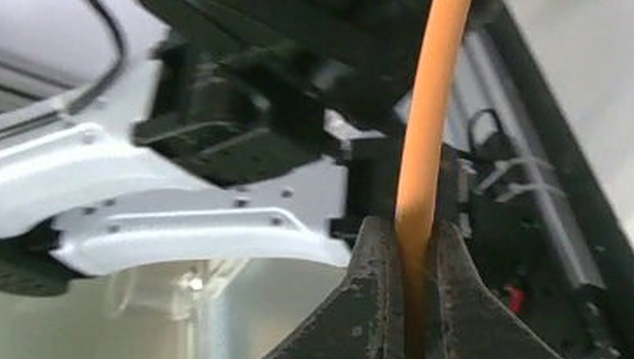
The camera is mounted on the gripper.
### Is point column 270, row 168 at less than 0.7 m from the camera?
Yes

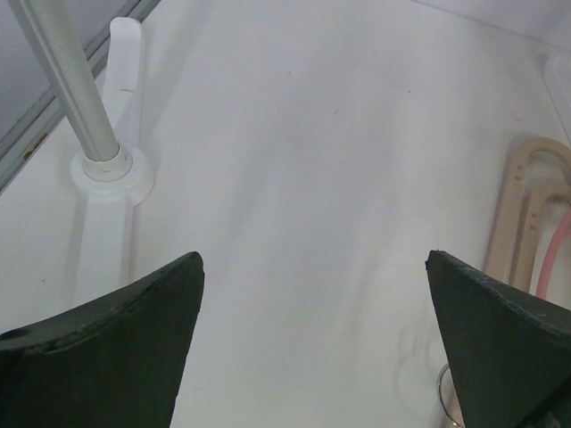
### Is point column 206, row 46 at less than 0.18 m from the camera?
No

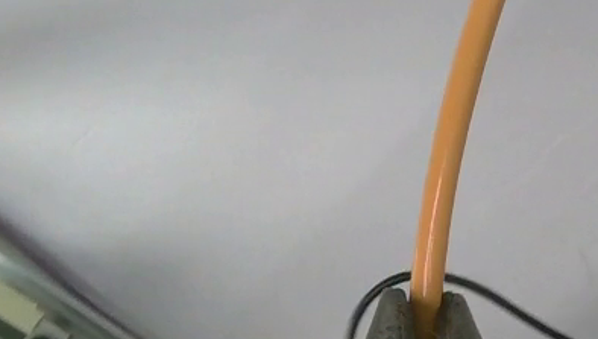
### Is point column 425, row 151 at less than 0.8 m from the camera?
Yes

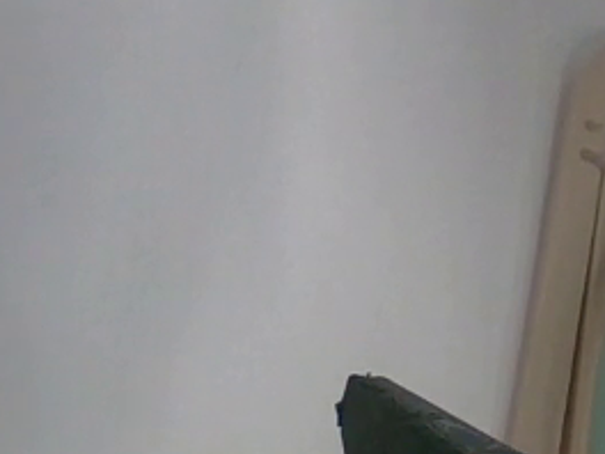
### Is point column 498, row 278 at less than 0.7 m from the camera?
Yes

